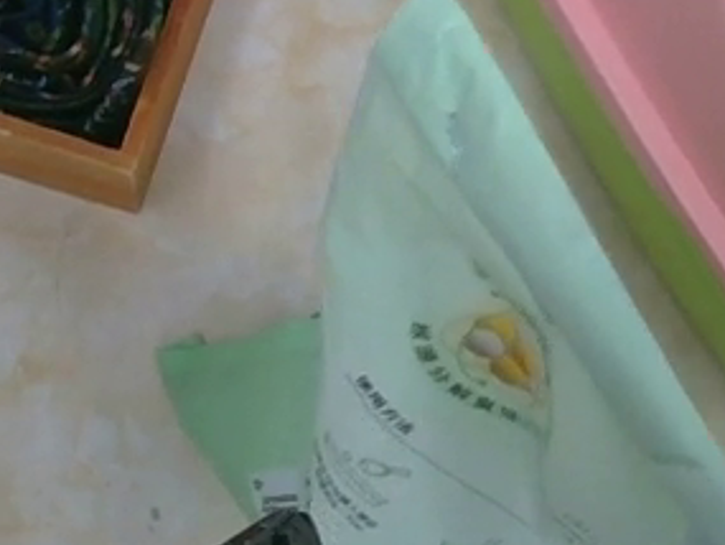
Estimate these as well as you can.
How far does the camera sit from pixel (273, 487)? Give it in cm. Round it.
That's 43 centimetres.
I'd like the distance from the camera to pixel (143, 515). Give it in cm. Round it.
I'd say 42 centimetres.
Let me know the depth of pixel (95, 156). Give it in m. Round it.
Roughly 0.40 metres from the viewpoint.
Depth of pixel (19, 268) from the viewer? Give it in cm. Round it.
44 centimetres or so.
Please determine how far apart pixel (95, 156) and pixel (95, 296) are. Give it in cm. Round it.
I get 6 centimetres.
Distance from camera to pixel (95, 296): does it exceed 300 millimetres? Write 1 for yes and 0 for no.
1
